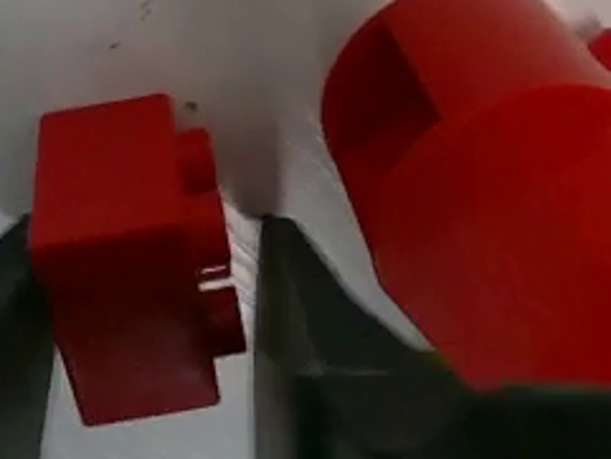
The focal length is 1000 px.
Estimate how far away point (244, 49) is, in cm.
14.0
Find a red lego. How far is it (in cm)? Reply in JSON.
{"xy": [128, 229], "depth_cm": 12.0}
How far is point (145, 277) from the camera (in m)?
0.124
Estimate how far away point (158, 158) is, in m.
0.130
